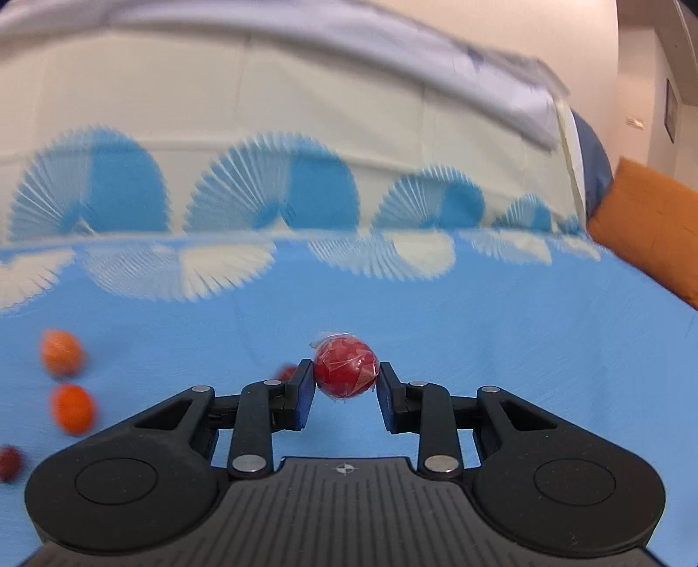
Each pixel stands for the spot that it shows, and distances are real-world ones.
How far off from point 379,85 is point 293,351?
0.45 metres

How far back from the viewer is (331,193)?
0.49 metres

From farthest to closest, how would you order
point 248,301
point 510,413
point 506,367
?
point 248,301 > point 506,367 > point 510,413

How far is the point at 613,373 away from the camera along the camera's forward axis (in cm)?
27.9

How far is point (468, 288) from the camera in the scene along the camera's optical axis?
0.41 metres

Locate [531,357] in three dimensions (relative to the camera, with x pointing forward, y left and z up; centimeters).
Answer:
(29.7, -19.2, -6.7)

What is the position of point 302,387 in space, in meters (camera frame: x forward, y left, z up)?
(0.108, 0.015, -0.032)

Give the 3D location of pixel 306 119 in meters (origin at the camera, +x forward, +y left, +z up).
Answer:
(0.436, 0.060, 0.259)

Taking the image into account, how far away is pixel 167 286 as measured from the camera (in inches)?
12.61

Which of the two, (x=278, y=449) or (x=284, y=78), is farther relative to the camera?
(x=284, y=78)

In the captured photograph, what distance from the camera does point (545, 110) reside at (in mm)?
629

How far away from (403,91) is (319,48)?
0.544 feet

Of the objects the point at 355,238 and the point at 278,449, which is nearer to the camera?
the point at 278,449

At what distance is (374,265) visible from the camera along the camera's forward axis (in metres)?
0.43

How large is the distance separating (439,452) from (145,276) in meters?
0.37

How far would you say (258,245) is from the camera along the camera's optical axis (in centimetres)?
43.7

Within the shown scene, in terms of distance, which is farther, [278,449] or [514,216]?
[514,216]

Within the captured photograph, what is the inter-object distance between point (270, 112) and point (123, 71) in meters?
0.24

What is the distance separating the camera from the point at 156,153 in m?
0.36

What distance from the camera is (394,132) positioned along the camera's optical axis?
50.2cm

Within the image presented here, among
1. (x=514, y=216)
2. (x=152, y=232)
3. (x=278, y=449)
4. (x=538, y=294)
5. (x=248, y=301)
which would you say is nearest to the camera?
(x=278, y=449)

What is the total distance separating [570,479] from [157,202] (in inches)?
19.07

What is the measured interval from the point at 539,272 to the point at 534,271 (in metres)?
0.02
